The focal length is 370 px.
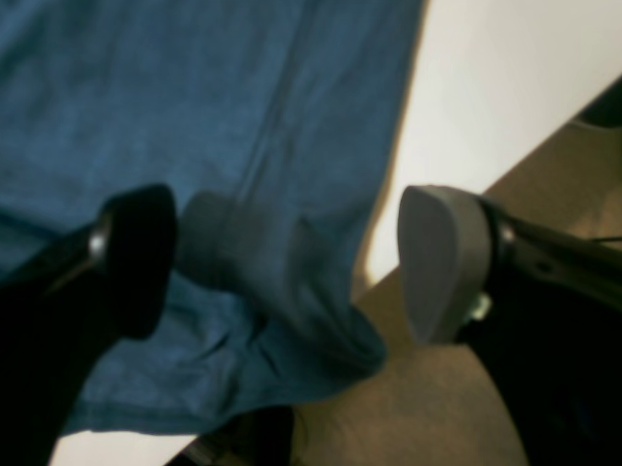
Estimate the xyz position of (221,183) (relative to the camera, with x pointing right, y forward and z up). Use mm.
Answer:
(-36, 148, 20)

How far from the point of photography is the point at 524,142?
0.153 meters

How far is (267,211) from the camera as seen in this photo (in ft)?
0.479

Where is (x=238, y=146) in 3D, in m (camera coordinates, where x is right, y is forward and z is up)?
(-0.029, 0.147, 0.035)

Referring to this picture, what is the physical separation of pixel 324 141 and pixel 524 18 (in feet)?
0.285

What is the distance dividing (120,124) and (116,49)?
0.091 ft

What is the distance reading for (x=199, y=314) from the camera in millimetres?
158

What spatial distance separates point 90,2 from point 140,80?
3.1cm

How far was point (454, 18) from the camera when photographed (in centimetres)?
14.3

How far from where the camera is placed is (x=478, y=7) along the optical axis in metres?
0.142

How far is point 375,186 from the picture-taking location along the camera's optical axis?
0.151 metres

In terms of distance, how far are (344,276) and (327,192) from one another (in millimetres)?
34

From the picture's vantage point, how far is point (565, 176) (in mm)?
889

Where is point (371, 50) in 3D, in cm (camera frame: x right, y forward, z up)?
(2.3, 14.3, 7.0)

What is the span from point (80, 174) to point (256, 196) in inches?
2.94

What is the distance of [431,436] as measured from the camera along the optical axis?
3.241ft

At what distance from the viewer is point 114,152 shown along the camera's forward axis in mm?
148

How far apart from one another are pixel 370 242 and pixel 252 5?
0.340ft
